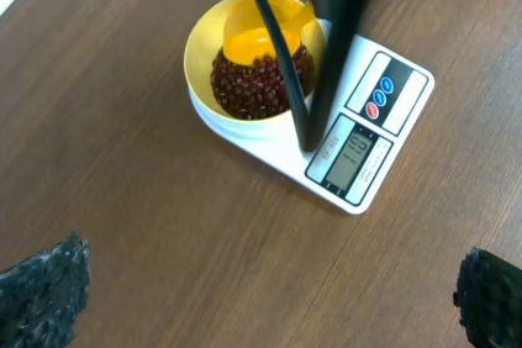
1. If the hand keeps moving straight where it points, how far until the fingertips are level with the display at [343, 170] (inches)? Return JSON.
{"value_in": 9.1}
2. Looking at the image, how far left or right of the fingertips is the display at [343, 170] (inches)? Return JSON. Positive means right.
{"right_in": 2.2}
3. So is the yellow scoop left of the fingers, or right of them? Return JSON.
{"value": "left"}
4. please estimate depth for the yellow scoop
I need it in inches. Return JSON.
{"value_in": 13.4}
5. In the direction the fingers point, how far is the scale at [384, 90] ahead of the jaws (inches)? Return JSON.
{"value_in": 11.0}
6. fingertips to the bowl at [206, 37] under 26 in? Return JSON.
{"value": true}
